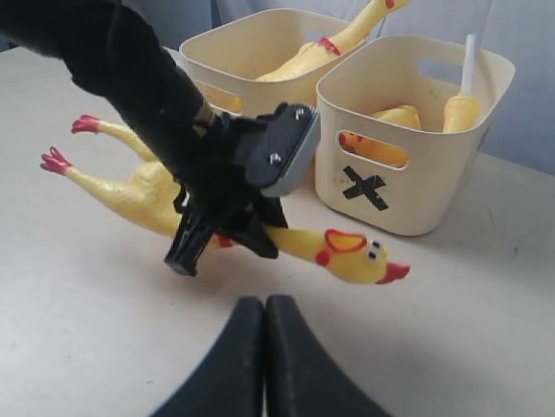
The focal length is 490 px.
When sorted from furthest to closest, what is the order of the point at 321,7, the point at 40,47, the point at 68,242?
the point at 321,7 → the point at 68,242 → the point at 40,47

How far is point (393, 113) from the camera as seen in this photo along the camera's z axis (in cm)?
64.8

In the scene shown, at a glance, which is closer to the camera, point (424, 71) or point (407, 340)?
point (407, 340)

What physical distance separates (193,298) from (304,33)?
460 millimetres

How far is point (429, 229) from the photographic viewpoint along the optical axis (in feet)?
1.889

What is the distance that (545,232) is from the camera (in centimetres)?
59.1

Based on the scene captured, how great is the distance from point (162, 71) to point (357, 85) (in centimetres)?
39.1

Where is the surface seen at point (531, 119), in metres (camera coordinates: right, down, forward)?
(0.400, -0.141, 0.797)

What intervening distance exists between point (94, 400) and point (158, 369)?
5.6 cm

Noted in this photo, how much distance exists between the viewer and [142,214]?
47.7cm

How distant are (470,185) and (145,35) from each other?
49.6 cm

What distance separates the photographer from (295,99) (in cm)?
57.4

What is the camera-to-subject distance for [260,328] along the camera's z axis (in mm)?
99

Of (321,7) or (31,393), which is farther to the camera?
(321,7)

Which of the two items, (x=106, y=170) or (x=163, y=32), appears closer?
(x=106, y=170)

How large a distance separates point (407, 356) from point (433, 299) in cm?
7.8

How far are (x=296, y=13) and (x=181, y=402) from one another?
2.453ft

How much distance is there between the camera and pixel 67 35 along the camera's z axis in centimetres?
27.9

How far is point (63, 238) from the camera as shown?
0.563 m

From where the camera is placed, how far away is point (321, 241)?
1.294ft

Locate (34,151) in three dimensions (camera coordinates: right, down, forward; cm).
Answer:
(-34.6, -8.1, 70.2)

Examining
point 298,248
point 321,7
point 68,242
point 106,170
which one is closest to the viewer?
point 298,248

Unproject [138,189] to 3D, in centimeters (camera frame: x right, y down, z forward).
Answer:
(-13.7, -1.8, 48.4)
